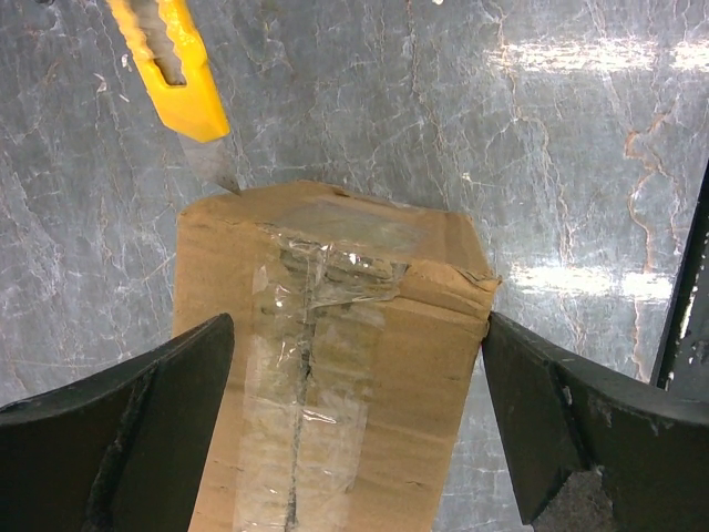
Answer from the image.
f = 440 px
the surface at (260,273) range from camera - 16.3 centimetres
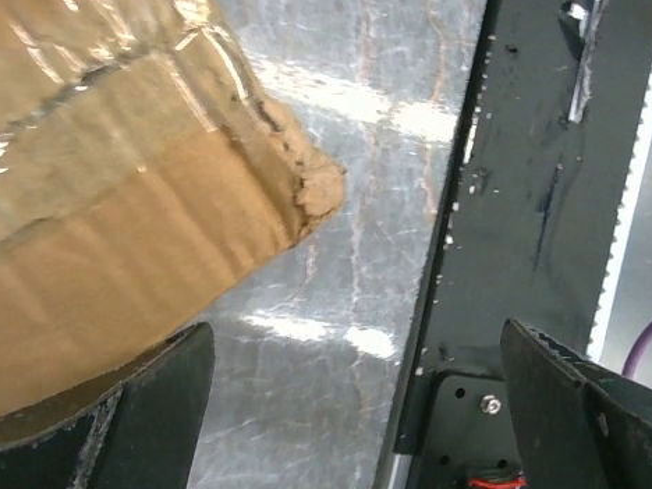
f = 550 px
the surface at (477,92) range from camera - 30.4 centimetres
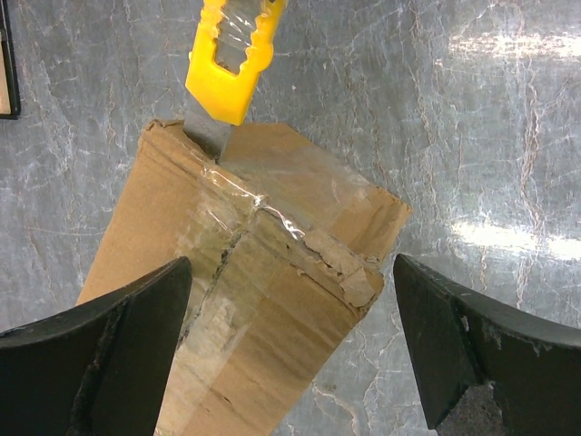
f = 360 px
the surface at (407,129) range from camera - 23.8 centimetres
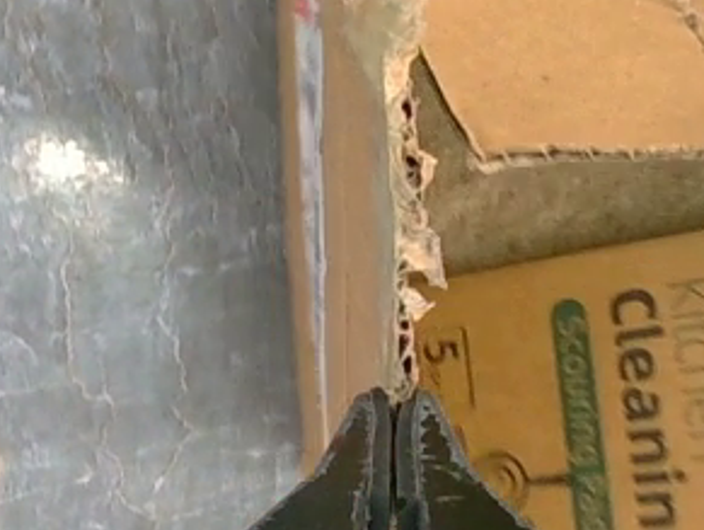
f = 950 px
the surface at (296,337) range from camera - 34.1 centimetres
